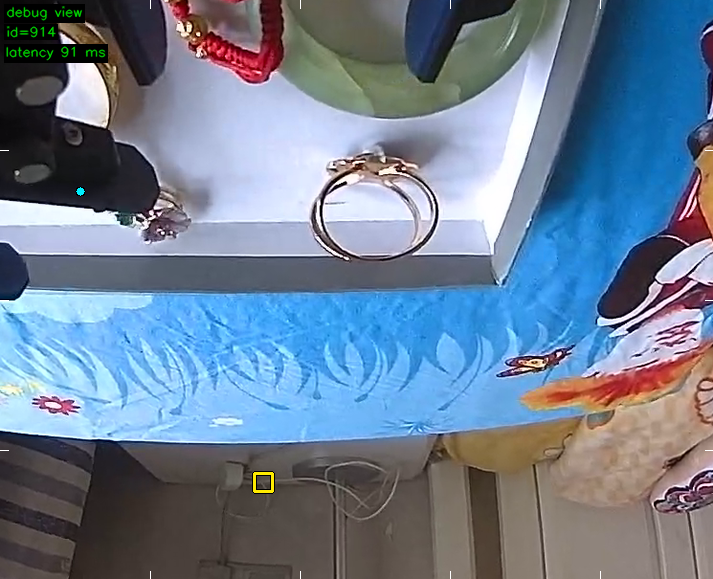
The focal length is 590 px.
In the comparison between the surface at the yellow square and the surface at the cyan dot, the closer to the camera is the surface at the cyan dot.
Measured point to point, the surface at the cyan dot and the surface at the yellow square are 103.6 cm apart.
